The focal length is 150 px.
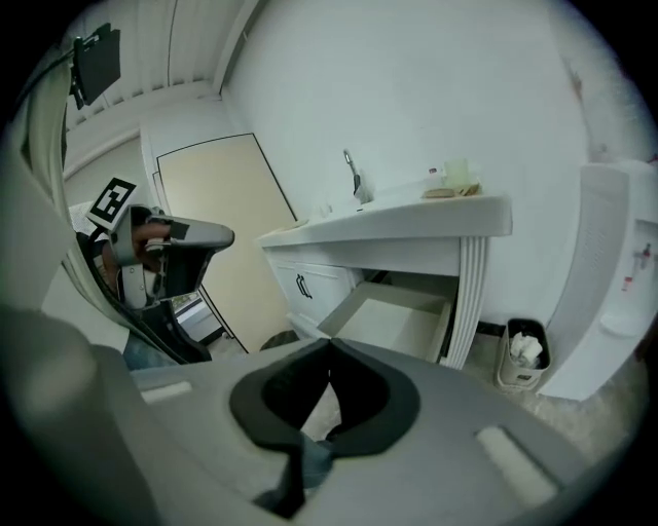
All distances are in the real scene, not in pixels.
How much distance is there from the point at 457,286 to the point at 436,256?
0.117 meters

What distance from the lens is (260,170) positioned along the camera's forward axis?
1192 mm

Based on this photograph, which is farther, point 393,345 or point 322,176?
point 322,176

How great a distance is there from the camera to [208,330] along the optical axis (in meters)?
1.327

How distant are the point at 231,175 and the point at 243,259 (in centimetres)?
70.8

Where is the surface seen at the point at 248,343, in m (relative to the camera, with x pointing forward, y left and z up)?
(0.979, 0.598, -0.596)

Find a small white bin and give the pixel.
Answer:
[523,352]

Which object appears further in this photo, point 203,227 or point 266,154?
point 266,154

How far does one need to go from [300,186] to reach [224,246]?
1.081 meters

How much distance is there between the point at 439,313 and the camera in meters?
0.314

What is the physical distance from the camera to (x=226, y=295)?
0.950 meters

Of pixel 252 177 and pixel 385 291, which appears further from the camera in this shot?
pixel 252 177

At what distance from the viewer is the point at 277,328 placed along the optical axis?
1.123 metres

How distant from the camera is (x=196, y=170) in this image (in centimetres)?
87.9

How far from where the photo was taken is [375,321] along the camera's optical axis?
1.297 ft

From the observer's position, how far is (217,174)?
97.5 centimetres

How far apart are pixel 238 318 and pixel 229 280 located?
276 mm

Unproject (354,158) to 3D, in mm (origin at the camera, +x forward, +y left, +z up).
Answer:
(713, -123, 536)
